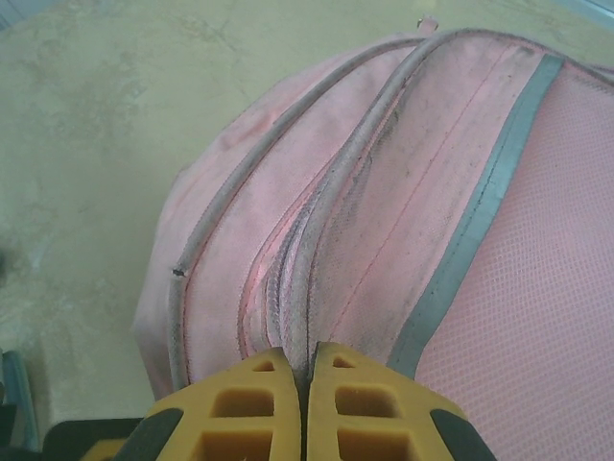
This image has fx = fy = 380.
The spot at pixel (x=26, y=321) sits 270 mm from the camera.
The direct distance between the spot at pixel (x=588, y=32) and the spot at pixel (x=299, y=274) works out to 372 mm.
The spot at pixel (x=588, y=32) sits 315 mm from the camera.
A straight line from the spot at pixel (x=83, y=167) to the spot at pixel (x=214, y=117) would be 123 mm long.
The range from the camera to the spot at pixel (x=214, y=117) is 329 mm.
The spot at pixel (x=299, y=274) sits 93 mm from the camera.
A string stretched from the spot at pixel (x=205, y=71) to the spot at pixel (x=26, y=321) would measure 256 mm.
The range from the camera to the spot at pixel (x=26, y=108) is 370 mm.
